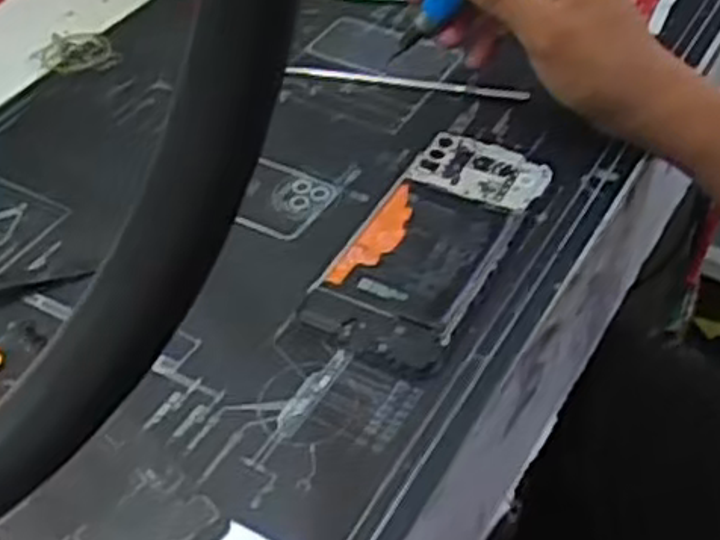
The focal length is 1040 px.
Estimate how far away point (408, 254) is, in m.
0.499
